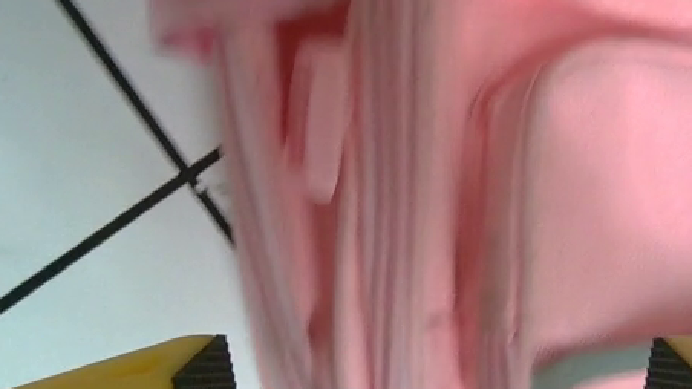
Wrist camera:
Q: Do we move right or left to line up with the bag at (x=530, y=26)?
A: Right
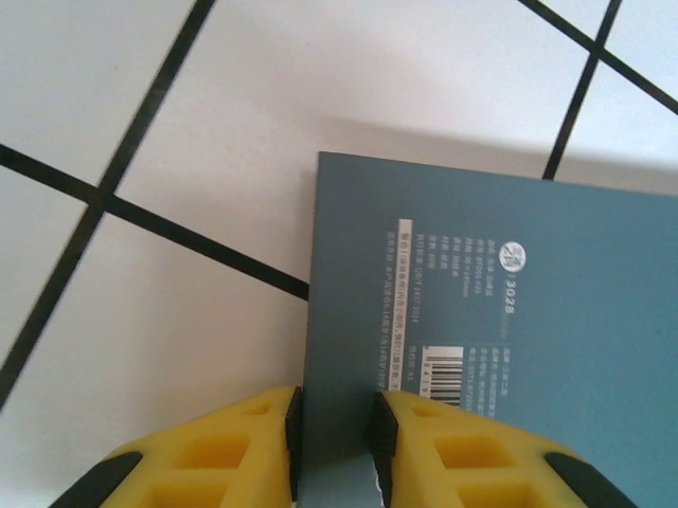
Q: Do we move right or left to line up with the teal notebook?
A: Right
